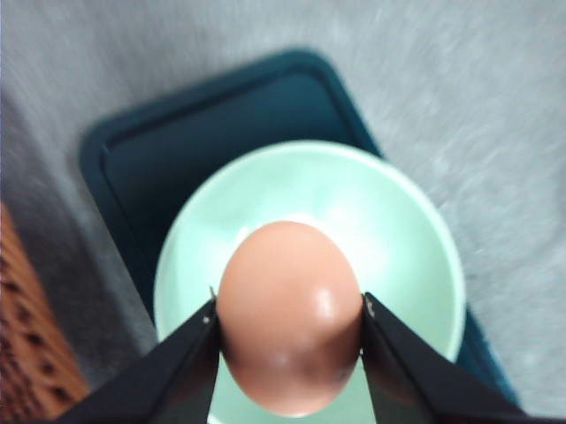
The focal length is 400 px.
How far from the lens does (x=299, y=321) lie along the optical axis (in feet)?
0.320

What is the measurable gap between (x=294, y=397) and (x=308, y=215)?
0.431 ft

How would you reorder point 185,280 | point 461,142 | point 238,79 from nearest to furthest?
point 185,280
point 238,79
point 461,142

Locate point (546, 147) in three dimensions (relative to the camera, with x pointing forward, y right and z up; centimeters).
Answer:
(28.3, 17.7, 4.5)

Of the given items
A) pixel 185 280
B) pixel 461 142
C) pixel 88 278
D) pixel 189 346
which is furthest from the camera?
pixel 461 142

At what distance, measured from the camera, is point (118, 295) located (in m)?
0.219

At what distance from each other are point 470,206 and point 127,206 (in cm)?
21.3

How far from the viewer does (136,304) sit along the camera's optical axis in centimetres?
22.0

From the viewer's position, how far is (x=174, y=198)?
230 millimetres

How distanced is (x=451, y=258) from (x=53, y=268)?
0.671 ft

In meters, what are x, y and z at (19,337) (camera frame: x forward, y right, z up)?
(0.152, -0.104, -0.048)

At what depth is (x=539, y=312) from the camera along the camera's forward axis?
0.261 m

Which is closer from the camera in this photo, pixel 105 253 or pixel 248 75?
pixel 105 253

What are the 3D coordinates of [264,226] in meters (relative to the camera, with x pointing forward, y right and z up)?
(0.115, -0.008, -0.004)

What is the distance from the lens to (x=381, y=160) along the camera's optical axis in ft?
0.835

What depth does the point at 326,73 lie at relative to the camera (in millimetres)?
257

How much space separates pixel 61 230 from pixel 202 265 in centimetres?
8.6

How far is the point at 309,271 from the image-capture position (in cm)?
10.3

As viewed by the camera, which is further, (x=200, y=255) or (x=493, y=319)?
(x=493, y=319)

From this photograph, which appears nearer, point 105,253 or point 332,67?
point 105,253

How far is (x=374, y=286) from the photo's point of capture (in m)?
0.222

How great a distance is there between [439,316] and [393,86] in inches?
6.16

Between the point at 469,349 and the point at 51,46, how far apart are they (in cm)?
30.8
